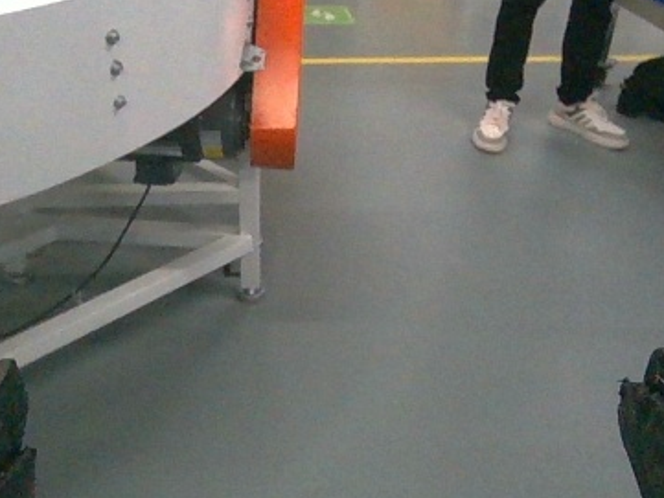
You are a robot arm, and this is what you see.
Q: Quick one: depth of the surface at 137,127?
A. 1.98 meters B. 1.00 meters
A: B. 1.00 meters
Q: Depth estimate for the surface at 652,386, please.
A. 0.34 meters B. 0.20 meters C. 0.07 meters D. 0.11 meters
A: D. 0.11 meters
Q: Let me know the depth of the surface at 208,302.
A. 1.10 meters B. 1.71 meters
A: B. 1.71 meters
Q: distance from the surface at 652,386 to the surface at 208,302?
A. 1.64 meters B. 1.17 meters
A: A. 1.64 meters
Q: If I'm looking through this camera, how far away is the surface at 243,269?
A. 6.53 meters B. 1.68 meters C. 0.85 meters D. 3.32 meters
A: B. 1.68 meters
